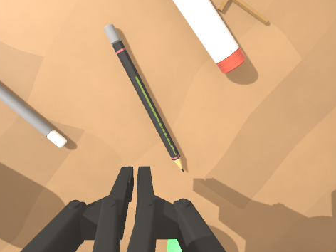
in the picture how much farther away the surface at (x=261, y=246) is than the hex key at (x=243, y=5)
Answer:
0.063 meters
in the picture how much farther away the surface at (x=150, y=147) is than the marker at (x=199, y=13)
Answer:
0.039 meters
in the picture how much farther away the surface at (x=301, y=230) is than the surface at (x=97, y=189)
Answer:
0.036 meters
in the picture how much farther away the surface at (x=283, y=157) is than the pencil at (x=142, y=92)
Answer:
0.037 meters
